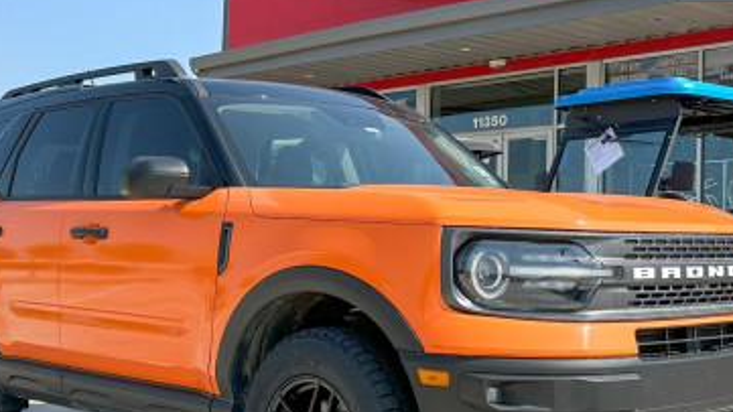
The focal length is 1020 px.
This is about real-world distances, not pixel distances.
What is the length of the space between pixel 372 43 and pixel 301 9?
409 centimetres

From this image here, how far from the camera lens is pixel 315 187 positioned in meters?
4.25

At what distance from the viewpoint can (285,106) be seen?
189 inches

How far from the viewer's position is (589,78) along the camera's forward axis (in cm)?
1524

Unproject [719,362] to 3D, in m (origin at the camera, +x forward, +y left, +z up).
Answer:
(3.63, -1.26, -0.56)

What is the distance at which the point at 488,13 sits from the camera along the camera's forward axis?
1392 centimetres

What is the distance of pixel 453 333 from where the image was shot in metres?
3.27

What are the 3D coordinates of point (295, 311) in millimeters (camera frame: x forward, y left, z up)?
(3987, 278, -413)

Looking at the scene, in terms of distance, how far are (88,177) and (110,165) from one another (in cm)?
15

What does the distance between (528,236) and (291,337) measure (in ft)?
3.20

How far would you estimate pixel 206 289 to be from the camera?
4111 mm

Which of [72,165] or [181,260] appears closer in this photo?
[181,260]

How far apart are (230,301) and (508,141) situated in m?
13.0

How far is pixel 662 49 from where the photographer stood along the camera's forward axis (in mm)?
14378

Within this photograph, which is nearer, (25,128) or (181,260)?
(181,260)

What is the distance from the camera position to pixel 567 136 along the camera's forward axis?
25.4 feet

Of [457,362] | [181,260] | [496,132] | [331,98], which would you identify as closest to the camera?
[457,362]

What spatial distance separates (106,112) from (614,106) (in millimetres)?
3951

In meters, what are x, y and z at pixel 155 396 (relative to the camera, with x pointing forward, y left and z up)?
(4.27, 0.88, -0.80)

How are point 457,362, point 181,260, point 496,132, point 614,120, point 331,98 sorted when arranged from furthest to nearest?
point 496,132, point 614,120, point 331,98, point 181,260, point 457,362

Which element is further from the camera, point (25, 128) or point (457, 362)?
point (25, 128)

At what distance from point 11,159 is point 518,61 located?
1167cm

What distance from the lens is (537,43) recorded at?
1495 centimetres
